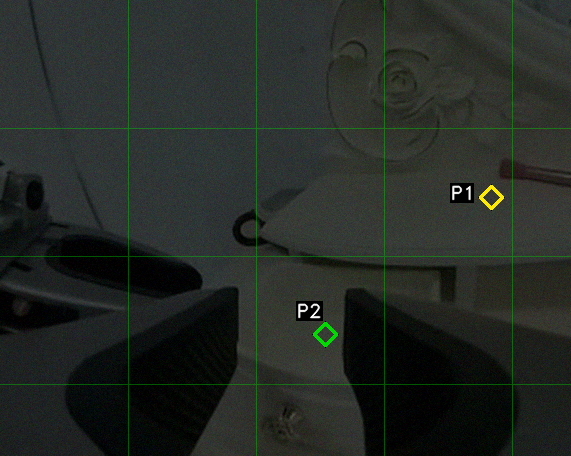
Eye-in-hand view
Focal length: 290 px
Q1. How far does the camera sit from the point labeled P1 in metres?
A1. about 0.206 metres

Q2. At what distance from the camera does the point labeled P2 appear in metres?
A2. about 0.256 metres

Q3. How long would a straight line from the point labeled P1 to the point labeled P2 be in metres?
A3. about 0.181 metres

